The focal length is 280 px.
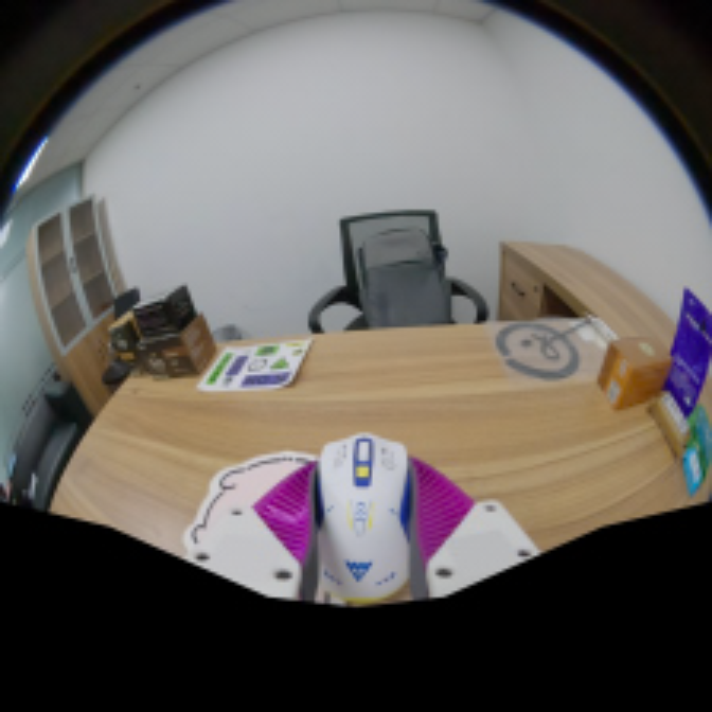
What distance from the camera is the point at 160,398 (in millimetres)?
441

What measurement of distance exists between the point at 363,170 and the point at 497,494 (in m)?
1.525

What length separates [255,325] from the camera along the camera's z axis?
186.3cm

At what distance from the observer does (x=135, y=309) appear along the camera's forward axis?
1.398ft

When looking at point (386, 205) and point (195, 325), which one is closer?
point (195, 325)

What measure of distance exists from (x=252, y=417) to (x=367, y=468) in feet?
0.981

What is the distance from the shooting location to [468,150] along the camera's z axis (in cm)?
109.2

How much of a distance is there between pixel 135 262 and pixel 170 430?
7.098 feet

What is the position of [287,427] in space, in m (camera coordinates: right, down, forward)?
(-0.090, 0.094, 0.347)

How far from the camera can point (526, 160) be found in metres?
1.038

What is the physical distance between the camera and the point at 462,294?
98.8 centimetres

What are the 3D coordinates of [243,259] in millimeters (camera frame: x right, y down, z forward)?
(-721, -613, 1596)

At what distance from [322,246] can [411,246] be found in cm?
70.3

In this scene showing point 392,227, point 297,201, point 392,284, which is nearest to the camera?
point 392,284

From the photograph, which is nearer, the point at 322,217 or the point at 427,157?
the point at 427,157

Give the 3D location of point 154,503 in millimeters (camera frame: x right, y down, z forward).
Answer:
(-263, 193, 244)

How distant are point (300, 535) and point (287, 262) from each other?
5.535 feet

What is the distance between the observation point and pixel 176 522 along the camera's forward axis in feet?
0.735

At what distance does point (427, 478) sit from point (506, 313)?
1203 millimetres

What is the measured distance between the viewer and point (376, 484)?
0.111m

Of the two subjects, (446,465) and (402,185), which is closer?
(446,465)

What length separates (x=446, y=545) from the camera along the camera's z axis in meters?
0.067

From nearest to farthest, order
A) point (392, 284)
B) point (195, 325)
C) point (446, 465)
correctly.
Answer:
point (446, 465)
point (195, 325)
point (392, 284)
